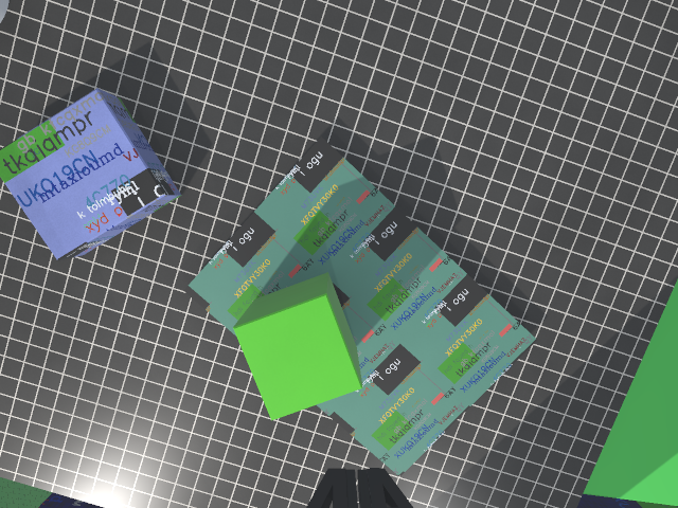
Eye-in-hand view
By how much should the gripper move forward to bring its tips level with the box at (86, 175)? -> Something like 0.127 m.
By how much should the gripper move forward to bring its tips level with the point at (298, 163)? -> Something like 0.142 m.
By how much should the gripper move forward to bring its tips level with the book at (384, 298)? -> Something like 0.141 m.
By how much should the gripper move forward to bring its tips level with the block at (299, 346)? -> Something like 0.084 m.
